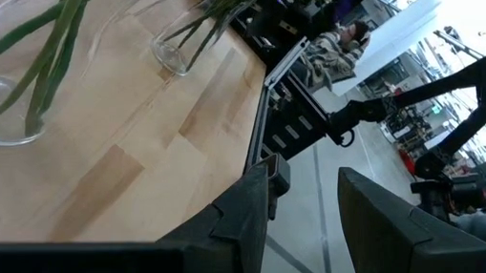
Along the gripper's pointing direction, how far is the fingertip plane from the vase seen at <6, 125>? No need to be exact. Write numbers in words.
seventy-five millimetres
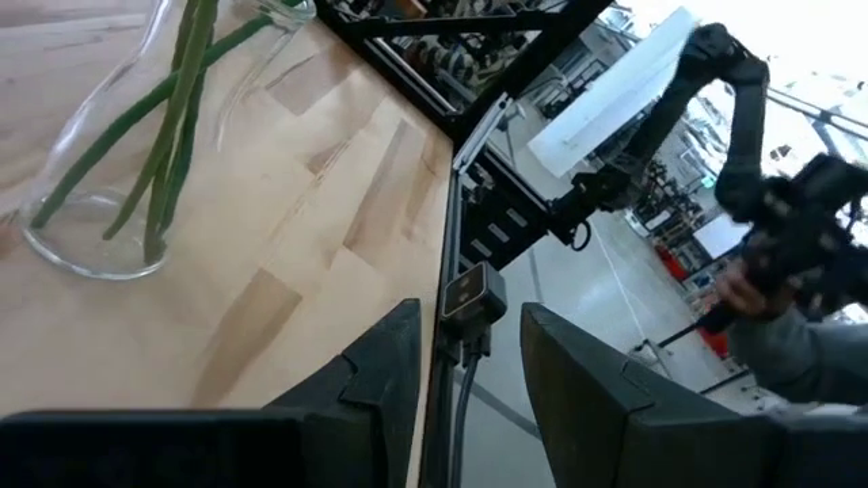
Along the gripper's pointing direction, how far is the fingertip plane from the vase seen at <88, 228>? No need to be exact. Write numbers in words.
seventy-seven millimetres
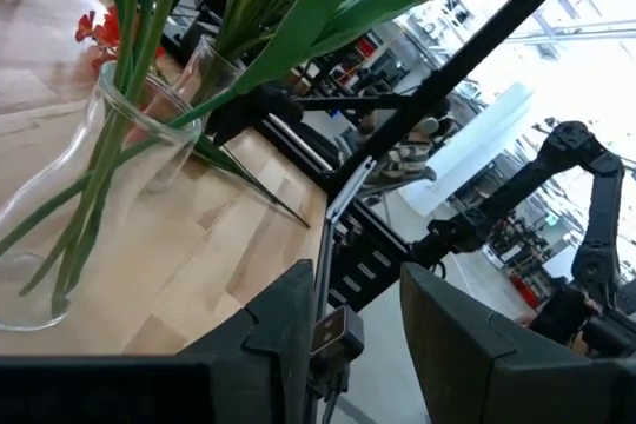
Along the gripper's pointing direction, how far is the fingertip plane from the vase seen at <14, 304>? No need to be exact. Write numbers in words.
seventy-one millimetres
